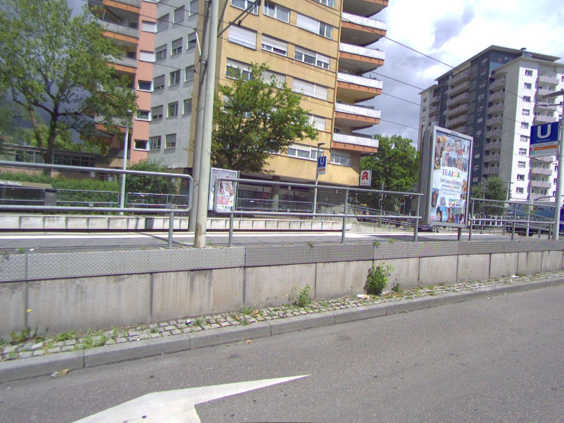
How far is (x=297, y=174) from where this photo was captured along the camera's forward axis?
1237 inches

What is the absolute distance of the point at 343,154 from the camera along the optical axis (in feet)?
116

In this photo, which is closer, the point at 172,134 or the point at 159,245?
the point at 159,245

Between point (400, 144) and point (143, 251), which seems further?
point (400, 144)

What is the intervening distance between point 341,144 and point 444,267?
89.0 ft

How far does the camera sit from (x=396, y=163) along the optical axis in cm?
4177

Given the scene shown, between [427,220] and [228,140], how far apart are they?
63.8 feet

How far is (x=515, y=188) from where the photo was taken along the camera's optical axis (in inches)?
3014

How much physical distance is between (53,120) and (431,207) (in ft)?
89.4

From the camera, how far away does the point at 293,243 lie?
5140 millimetres

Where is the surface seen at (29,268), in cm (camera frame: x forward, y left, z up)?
(349, 253, -55)

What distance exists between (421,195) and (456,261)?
1.65 meters

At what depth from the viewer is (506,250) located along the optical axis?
8186 millimetres

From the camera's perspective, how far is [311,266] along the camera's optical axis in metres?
5.29

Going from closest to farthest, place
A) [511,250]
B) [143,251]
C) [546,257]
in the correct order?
[143,251] → [511,250] → [546,257]

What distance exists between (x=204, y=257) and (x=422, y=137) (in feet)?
15.8

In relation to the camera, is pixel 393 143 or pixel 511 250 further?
pixel 393 143

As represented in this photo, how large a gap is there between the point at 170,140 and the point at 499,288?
2980cm

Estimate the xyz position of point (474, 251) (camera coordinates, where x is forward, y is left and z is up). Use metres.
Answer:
(7.52, -4.19, -0.85)

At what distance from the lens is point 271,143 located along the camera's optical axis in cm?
2560

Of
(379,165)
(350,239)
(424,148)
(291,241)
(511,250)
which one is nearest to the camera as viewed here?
(291,241)

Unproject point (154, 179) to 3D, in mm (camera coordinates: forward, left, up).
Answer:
(23218, 8526, 2032)

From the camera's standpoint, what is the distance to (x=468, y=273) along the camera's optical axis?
295 inches
